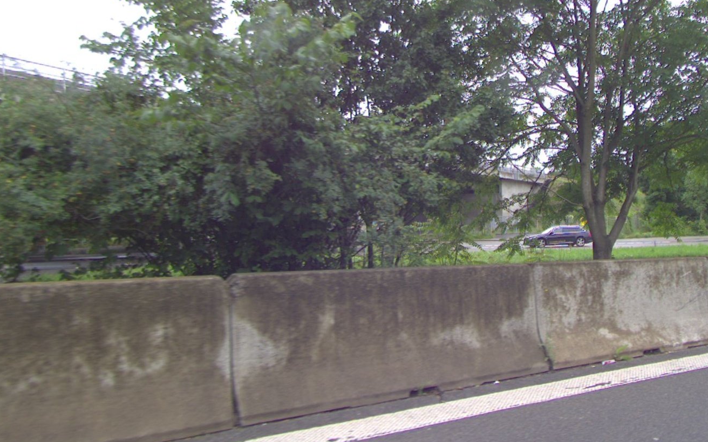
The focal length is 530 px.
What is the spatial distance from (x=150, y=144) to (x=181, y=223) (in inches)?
39.2

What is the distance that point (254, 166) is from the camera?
222 inches

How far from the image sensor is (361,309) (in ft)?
14.3

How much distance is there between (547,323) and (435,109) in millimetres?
3869

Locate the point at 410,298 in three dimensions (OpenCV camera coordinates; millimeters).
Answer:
(493, 645, 4552)

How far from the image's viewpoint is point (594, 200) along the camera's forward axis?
10.7m

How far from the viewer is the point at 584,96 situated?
10.3 meters

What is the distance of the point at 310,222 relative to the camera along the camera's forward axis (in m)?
6.47

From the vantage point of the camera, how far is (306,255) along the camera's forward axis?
21.3ft

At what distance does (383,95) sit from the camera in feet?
25.3

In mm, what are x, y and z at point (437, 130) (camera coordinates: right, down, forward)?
(1259, -1299, 7890)

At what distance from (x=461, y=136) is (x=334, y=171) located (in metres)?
2.16

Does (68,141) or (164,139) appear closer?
(68,141)

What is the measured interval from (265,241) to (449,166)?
14.0ft

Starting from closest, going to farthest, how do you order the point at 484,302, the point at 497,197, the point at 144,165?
the point at 484,302 < the point at 144,165 < the point at 497,197

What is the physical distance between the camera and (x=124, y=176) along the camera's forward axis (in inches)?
240

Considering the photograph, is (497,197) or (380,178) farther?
(497,197)

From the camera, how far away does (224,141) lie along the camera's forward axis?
5.04 metres

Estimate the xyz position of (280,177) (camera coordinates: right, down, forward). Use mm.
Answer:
(-907, -528, 6667)

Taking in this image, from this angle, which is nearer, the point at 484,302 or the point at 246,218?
the point at 484,302

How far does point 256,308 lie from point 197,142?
215 cm

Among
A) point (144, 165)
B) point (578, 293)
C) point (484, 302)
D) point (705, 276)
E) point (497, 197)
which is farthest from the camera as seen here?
point (497, 197)

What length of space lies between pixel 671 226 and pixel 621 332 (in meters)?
9.40
